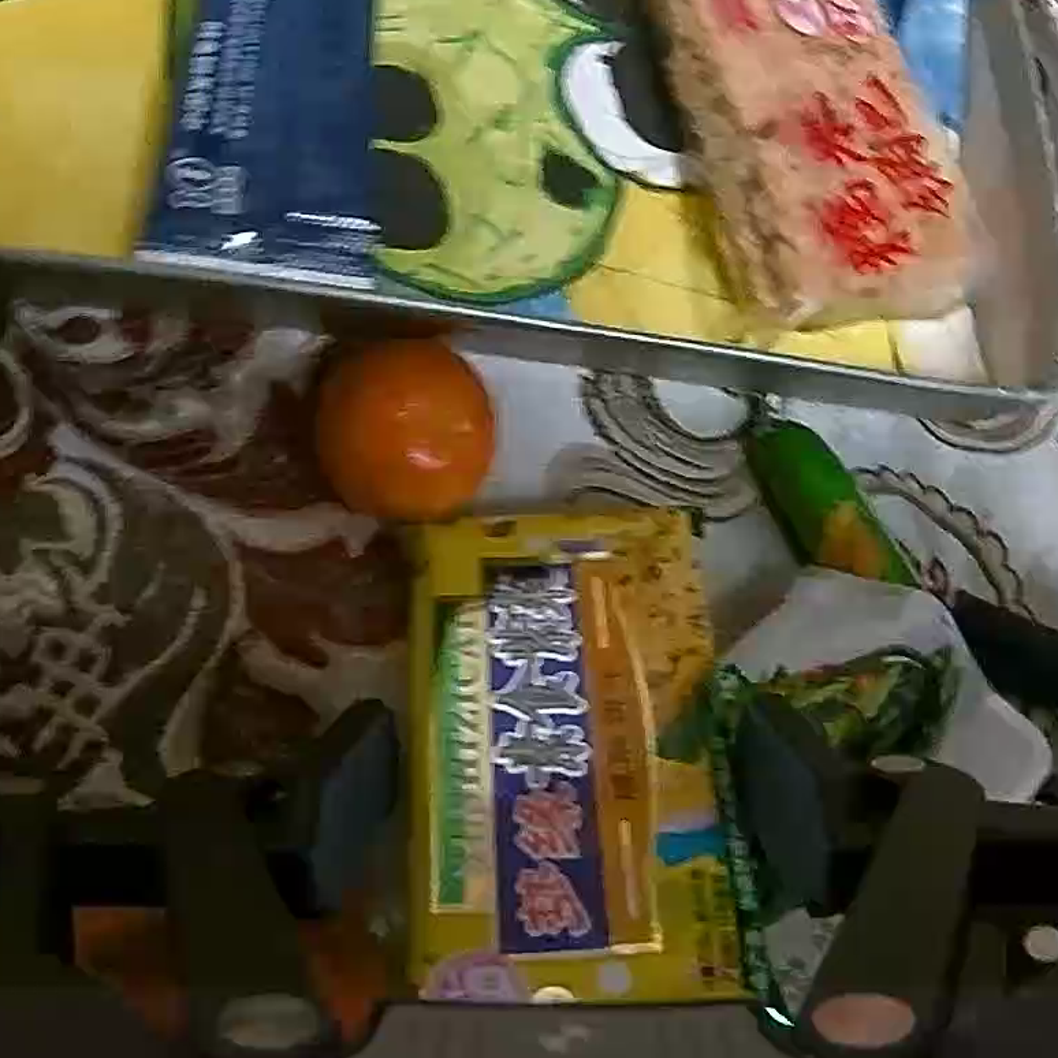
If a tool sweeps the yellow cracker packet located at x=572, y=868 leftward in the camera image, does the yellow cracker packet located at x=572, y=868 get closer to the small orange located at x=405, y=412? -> yes
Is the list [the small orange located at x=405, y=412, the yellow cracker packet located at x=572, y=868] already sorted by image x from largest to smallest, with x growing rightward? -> no
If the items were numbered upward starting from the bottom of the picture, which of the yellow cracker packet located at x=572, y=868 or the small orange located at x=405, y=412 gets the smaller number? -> the yellow cracker packet
